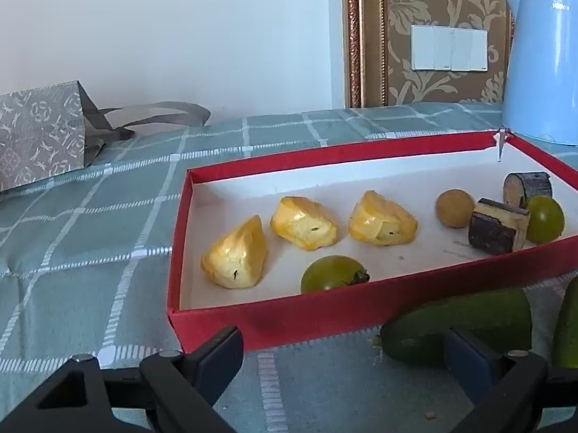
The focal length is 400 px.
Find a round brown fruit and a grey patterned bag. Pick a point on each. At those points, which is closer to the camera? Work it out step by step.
Round brown fruit: at (454, 207), depth ≈ 28.3 cm
Grey patterned bag: at (31, 135), depth ≈ 39.1 cm
Depths: 28.3 < 39.1
Closer to the camera: round brown fruit
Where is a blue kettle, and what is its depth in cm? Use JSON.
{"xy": [554, 99], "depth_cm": 48.6}
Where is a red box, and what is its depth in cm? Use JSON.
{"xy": [291, 318], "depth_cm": 18.3}
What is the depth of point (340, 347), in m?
0.20
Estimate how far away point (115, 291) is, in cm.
23.1
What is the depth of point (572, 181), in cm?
30.9
